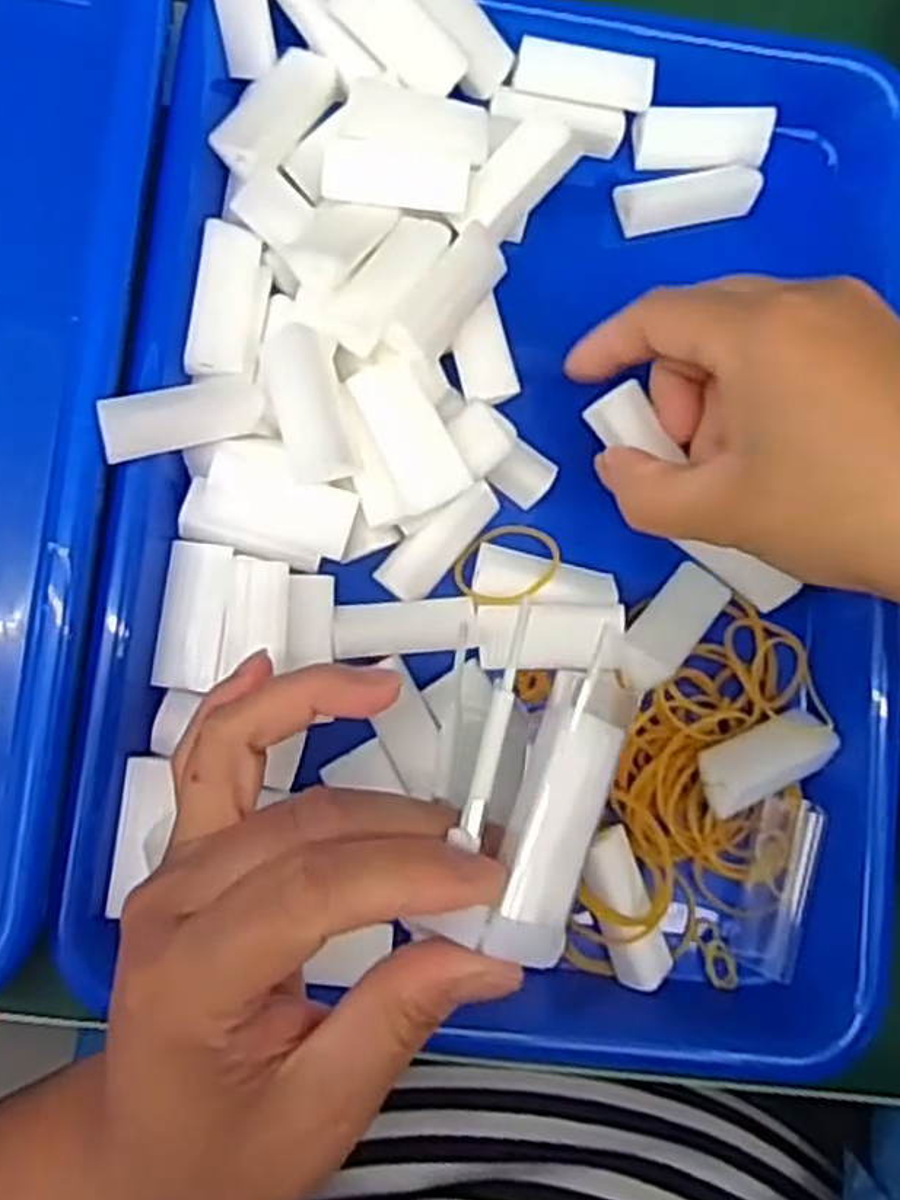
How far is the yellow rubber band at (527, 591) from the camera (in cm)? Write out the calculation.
Edge pixels: (458, 567), (559, 566)
Actual span ~ 3.3 cm
Span in pixels = sqrt((559 - 458)**2 + (567 - 566)**2) = 101 px
Focal length ~ 990 px
Distance from the camera = focal length * actual span / span in pixels = 990 * 3.3 / 101 = 32.3 cm
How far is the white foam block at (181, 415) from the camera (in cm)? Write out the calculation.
Edge pixels: (100, 434), (264, 399)
Actual span ~ 5.1 cm
Span in pixels = sqrt((264 - 100)**2 + (434 - 399)**2) = 168 px
Distance from the camera = focal length * actual span / span in pixels = 990 * 5.1 / 168 = 30.1 cm
